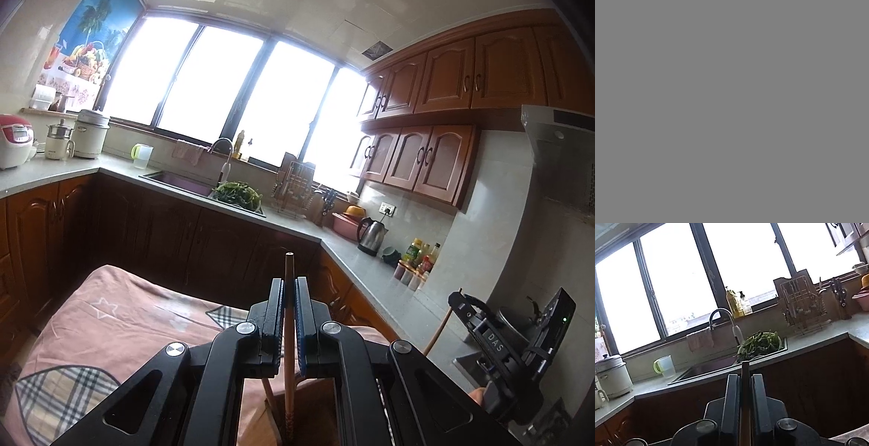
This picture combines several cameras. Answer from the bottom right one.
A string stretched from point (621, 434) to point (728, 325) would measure 1.13 m.
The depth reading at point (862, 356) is 0.95 m.
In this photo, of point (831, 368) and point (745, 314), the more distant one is point (745, 314).
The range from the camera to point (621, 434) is 1.22 m.
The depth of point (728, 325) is 1.79 m.
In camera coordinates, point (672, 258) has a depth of 2.08 m.
